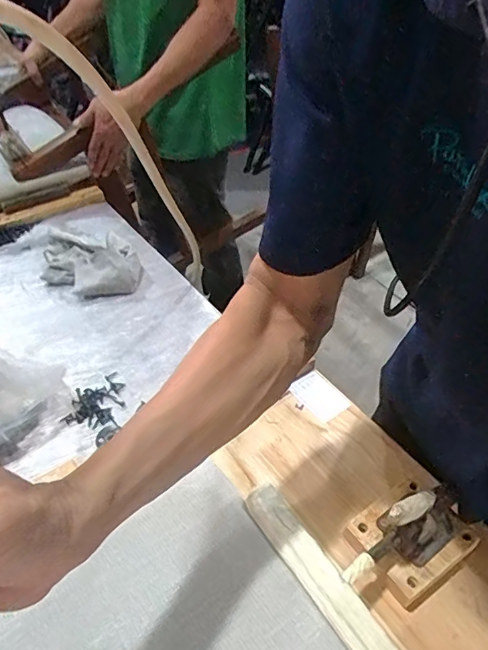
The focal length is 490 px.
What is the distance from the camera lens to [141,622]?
15.21 inches

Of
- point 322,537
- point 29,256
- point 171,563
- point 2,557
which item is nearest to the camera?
point 2,557

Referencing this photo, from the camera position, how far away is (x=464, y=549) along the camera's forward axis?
473 millimetres

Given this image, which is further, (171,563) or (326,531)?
(326,531)

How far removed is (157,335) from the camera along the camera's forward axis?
0.74 m

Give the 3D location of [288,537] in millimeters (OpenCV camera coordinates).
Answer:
(39, 186, 429)

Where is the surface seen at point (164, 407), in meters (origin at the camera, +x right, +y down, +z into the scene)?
(-0.049, 0.051, 0.305)

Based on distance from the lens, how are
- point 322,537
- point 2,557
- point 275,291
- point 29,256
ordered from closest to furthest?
point 2,557, point 275,291, point 322,537, point 29,256

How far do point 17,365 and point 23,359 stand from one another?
13mm

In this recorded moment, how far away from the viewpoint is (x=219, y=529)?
0.44 m

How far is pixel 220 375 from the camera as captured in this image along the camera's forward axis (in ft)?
1.08

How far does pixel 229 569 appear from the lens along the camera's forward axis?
41.3cm

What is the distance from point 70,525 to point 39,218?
2.709ft

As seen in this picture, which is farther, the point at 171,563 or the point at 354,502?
the point at 354,502

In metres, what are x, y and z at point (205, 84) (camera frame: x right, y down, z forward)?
(-0.087, -0.545, 1.111)

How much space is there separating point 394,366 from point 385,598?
236 mm

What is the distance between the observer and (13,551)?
8.15 inches

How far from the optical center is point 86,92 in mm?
1203

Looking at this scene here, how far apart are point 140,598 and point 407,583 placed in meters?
0.24

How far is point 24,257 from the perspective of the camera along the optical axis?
2.819ft

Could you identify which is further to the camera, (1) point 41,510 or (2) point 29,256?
(2) point 29,256

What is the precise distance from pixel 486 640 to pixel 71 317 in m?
0.65

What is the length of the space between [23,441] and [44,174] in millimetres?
574
